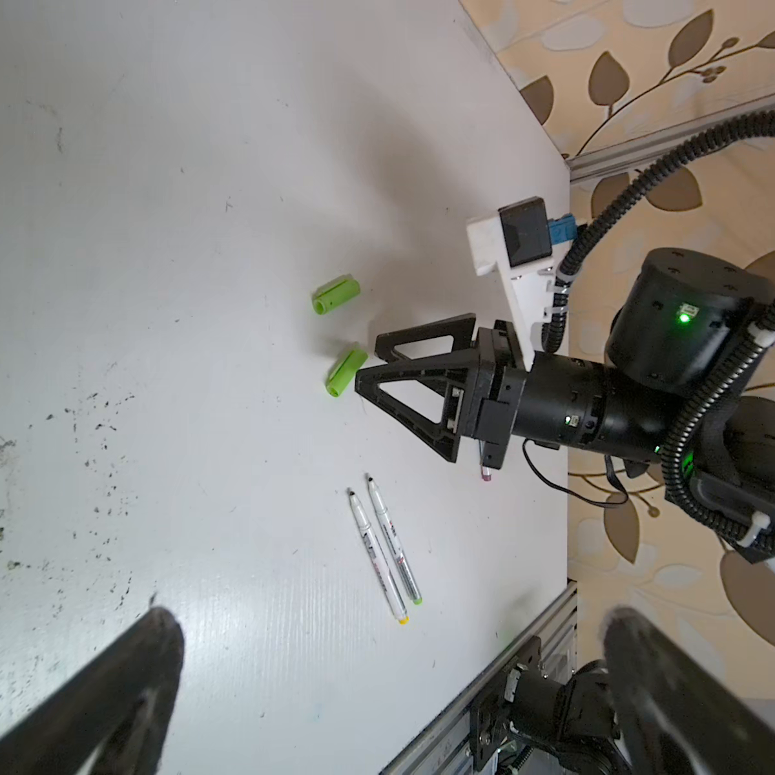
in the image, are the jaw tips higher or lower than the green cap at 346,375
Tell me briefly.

The jaw tips are lower in the image.

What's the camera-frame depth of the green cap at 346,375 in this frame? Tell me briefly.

I'd estimate 0.31 metres.

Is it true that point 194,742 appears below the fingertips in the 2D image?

Yes.

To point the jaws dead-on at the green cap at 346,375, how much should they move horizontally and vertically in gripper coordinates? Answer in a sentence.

Move the gripper 0.03 metres to the left and 0.05 metres down.

